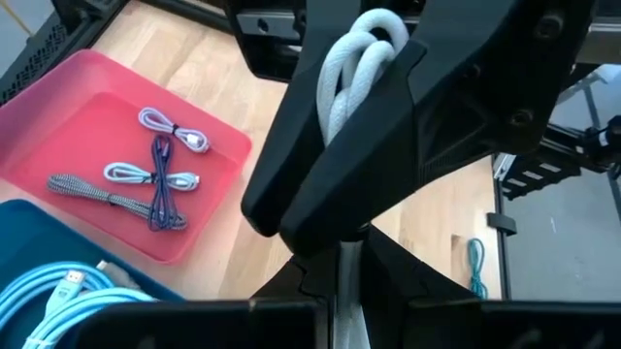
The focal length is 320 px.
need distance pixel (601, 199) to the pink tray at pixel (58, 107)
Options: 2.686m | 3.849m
2.686m
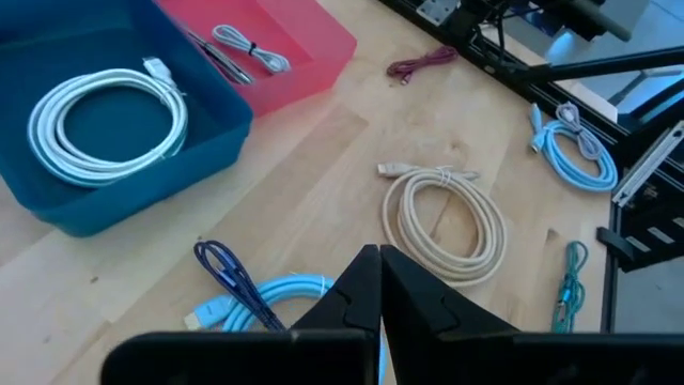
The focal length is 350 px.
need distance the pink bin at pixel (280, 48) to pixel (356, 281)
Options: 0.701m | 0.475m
0.475m
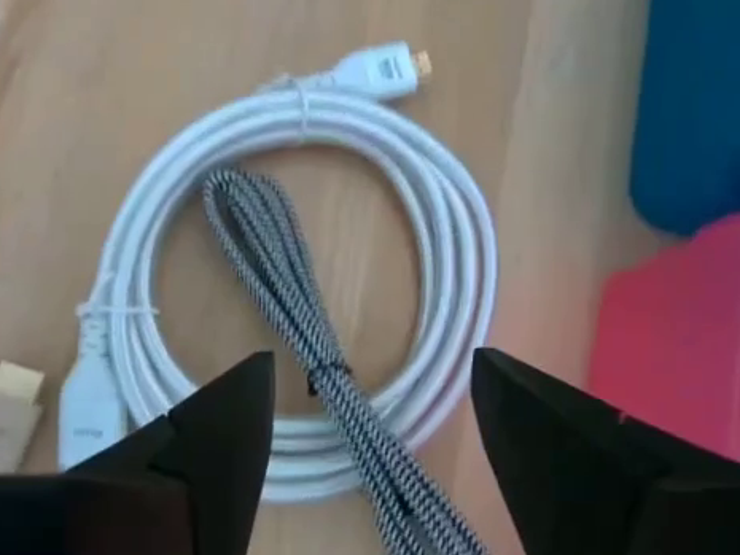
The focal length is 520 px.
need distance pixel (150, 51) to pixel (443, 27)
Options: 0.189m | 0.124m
0.124m
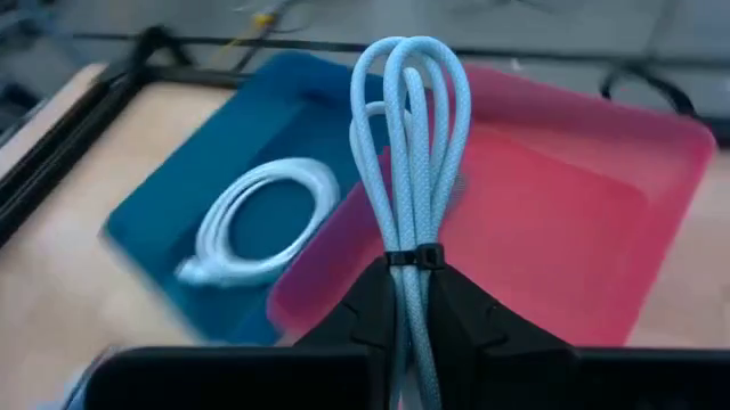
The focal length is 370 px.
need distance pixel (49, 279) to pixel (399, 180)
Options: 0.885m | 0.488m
0.488m
